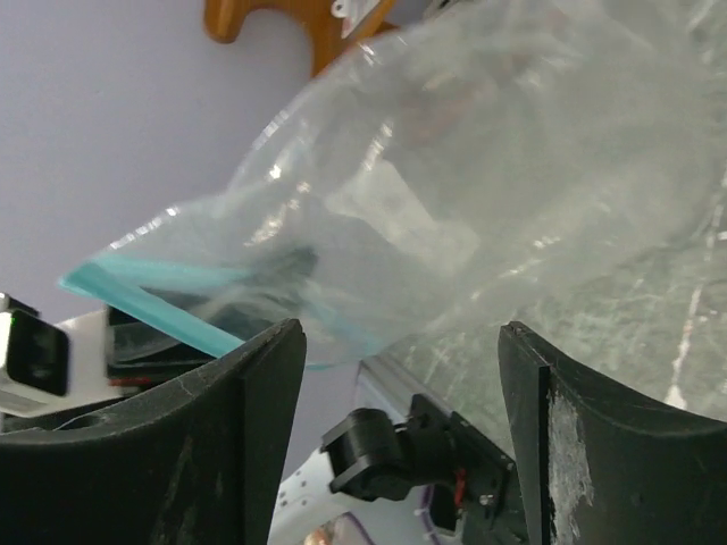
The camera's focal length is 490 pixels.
Compute the norm of the vector from the point at (623,265) to the point at (416,351).
(A) 0.043 metres
(B) 0.174 metres
(C) 0.351 metres
(D) 0.086 metres
C
For the log: distance between the point at (28,212) and the point at (584,404)?
(A) 0.692 metres
(B) 0.315 metres
(C) 0.144 metres
(D) 1.517 metres
A
the depth at the point at (28,212)?
(A) 1.102 metres
(B) 0.616 metres
B
Is the point at (634,269) nearer to the point the photo was taken from than the point at (416,351)?
(A) Yes
(B) No
A
Find out if the point at (584,404) is farther than 0.18 metres from the camera
(A) No
(B) Yes
A
please estimate depth for the point at (623,265)
(A) 0.846 metres
(B) 0.386 metres
B
